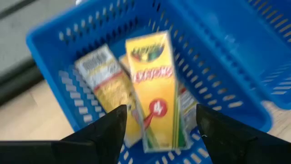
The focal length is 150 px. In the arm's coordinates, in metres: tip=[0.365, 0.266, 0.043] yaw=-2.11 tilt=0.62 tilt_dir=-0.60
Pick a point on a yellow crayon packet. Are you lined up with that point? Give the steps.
Yellow crayon packet: at (154, 91)
Spot straight below the gripper: (154, 113)
Gap right in the image ~ -0.003 m
Gap up in the image ~ 0.015 m
Image right, in the arm's axes = (cos(yaw), sin(yaw)) = (cos(-2.11), sin(-2.11)) = (-0.513, -0.858)
Image up, in the arm's axes = (-sin(yaw), cos(yaw)) = (0.858, -0.513)
Move = gap right * image right + gap up * image up = -0.003 * (-0.513, -0.858) + 0.015 * (0.858, -0.513) = (0.014, -0.005) m
New position = tip + move = (0.365, 0.266) + (0.014, -0.005) = (0.379, 0.261) m
Length of the move = sqrt(0.014**2 + (-0.005)**2) = 0.015 m
Lined up (within 0.02 m)? 0.015 < 0.02, so yes
